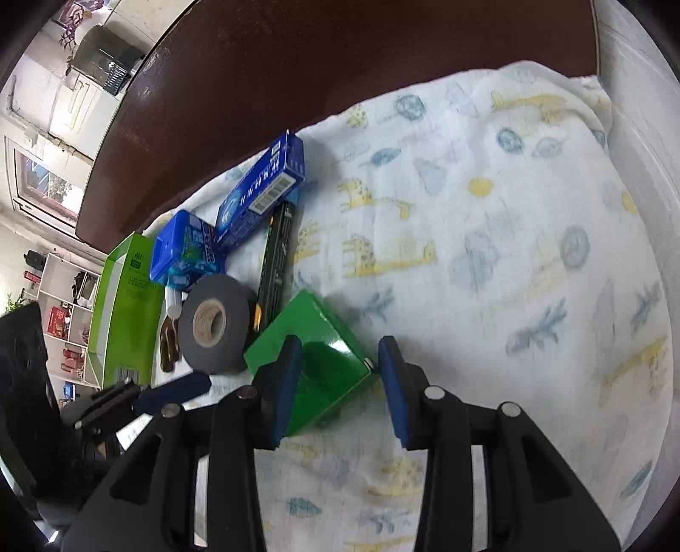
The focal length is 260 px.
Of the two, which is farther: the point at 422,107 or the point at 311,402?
the point at 422,107

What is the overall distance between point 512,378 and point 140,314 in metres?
0.357

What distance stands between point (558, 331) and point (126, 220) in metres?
0.515

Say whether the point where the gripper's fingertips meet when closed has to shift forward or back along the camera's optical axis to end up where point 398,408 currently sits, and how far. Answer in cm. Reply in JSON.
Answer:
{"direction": "back", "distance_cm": 5.5}

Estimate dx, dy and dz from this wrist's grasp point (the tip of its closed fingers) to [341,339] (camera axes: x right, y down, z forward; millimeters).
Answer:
(-1, -9, -14)

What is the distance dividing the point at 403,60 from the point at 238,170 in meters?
0.175

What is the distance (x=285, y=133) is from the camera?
0.175 metres

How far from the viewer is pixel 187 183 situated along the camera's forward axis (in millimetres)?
247

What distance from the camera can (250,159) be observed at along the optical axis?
21.4 centimetres

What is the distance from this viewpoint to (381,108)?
15.3cm

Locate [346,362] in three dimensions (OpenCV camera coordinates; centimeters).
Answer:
(0.2, 3.7, 11.1)

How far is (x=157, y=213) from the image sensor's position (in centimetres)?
29.9

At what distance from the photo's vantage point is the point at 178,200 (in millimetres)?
276

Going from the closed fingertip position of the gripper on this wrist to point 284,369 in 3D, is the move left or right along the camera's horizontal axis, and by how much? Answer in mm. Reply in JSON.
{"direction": "left", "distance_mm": 22}

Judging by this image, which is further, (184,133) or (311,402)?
(184,133)

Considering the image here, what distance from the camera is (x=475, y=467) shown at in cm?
8.2

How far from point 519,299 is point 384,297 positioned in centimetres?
6.9

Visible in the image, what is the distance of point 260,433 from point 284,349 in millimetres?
44

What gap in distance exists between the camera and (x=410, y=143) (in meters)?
0.156

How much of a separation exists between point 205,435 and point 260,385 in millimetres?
27

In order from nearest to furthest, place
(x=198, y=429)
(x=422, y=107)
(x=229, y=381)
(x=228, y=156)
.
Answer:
(x=198, y=429) → (x=422, y=107) → (x=229, y=381) → (x=228, y=156)

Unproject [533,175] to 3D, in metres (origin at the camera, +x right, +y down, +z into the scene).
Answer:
(0.107, -0.058, 0.109)

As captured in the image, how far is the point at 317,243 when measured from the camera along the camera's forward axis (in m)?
0.170

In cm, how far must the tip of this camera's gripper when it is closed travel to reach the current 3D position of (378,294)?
3.4

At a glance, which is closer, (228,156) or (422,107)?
(422,107)

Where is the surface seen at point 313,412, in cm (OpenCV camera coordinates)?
(-1.3, 6.3, 11.0)

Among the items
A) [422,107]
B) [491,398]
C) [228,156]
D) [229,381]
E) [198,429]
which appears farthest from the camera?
[228,156]
